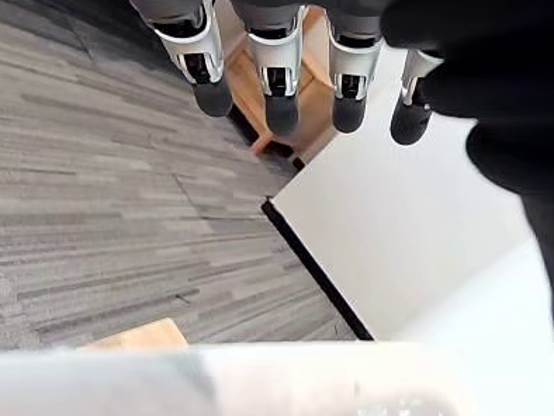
Would you say the spot at (x=11, y=2) or the spot at (x=120, y=290) is farther from the camera? Tell me briefly.
The spot at (x=11, y=2) is further away.
Camera distance of the spot at (x=191, y=20), in inches? Tell me briefly.
Approximately 5.1in.
What's the length of the vector from the spot at (x=468, y=114) to the spot at (x=191, y=20), in inches? Tell me briefly.
It comes to 3.9in.
What depth does the camera see the spot at (x=468, y=114) at, in inches? Tell me briefly.
That's 2.3in.
